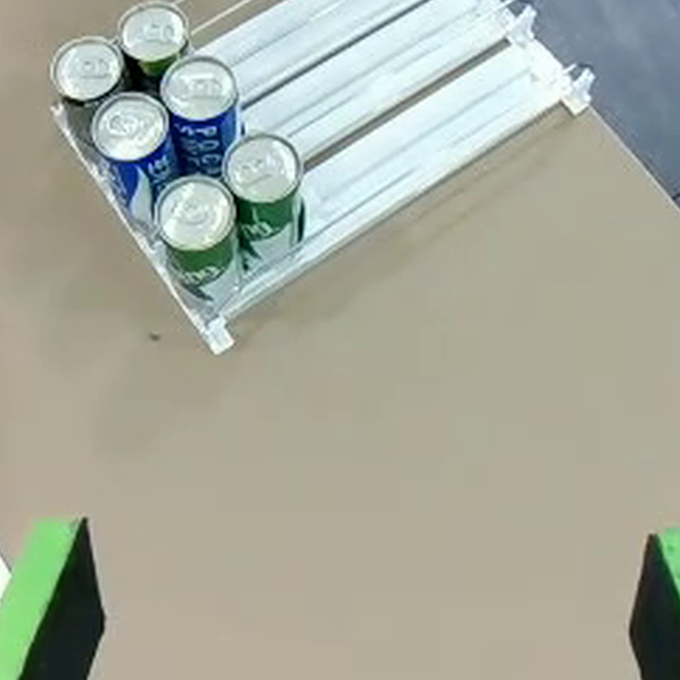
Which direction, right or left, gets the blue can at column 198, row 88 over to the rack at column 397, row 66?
right
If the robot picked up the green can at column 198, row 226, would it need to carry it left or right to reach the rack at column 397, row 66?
right
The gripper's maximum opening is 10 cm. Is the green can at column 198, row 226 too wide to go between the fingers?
no
